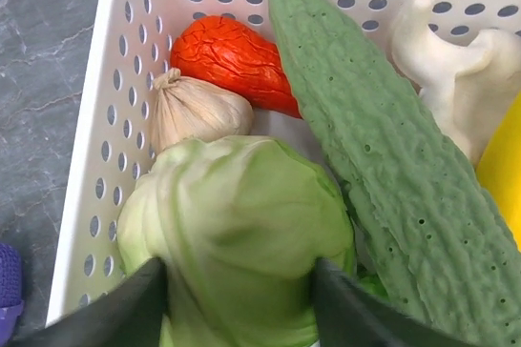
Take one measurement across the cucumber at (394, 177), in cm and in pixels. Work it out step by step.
Physical size: about 4.2 cm
Opposite edges: (349, 202), (454, 144)
Apparent size = sqrt((454 - 349)^2 + (202 - 144)^2) = 120 px
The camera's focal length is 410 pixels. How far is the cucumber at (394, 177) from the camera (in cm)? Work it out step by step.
Depth = focal length * physical size / apparent size = 410 * 4.2 / 120 = 14.3 cm
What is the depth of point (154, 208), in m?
0.14
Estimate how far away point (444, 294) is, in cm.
14.0
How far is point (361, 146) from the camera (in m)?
0.15
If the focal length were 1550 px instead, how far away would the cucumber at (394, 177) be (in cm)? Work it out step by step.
Depth = focal length * physical size / apparent size = 1550 * 4.2 / 120 = 54.2 cm
